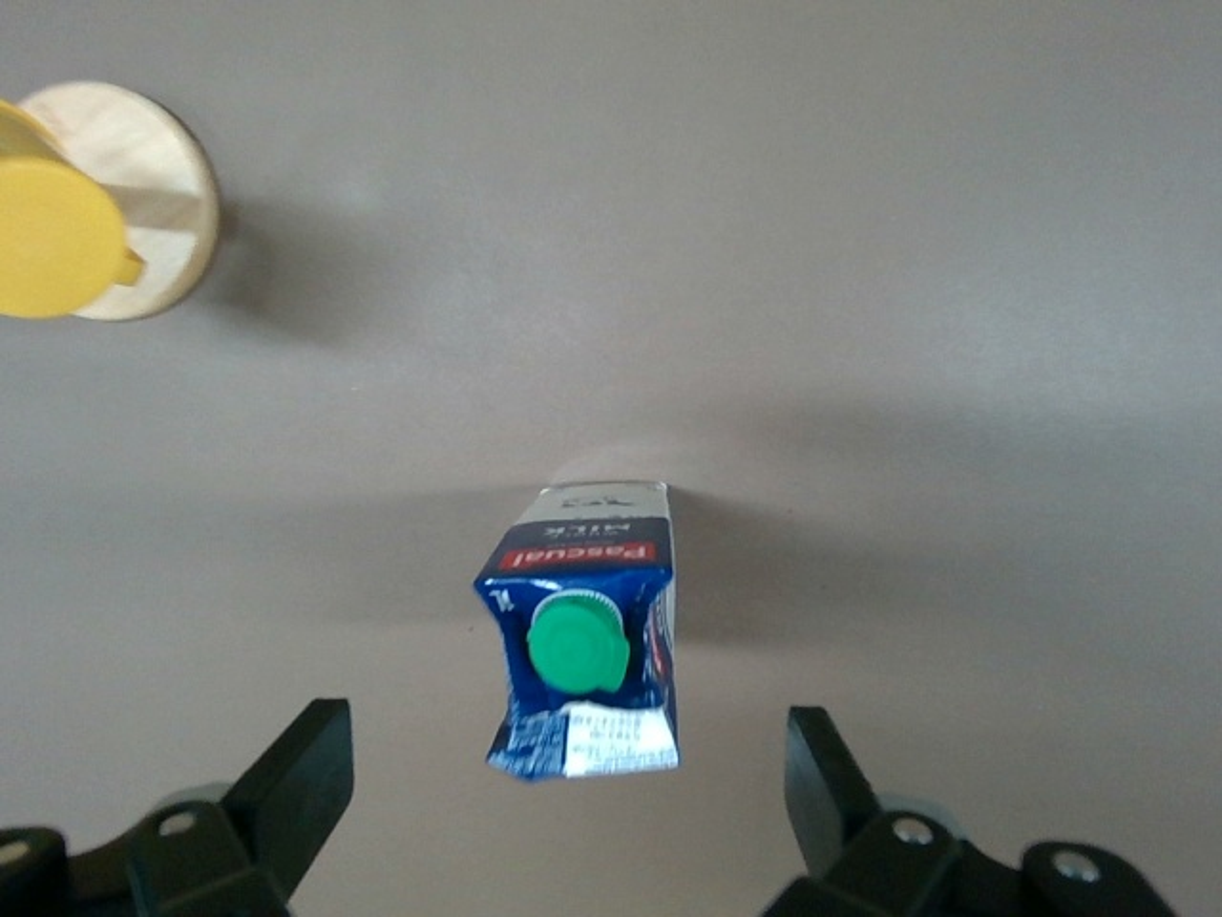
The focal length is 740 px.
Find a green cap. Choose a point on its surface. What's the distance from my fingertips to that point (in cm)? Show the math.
Where the fingertips would meet: at (570, 746), depth ≈ 16.4 cm
Green cap: at (579, 644), depth ≈ 24.6 cm
Forward = object depth − fingertip depth = 24.6 − 16.4 = 8.2 cm
Right of the fingertips ≈ -0.2 cm
Down from the fingertips ≈ -0.3 cm
Total distance = √(forward² + right² + down²) = √(8.2² + (-0.2)² + (-0.3)²) = 8.2 cm
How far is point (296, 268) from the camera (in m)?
0.433
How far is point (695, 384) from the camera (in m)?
0.435
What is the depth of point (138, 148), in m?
0.416
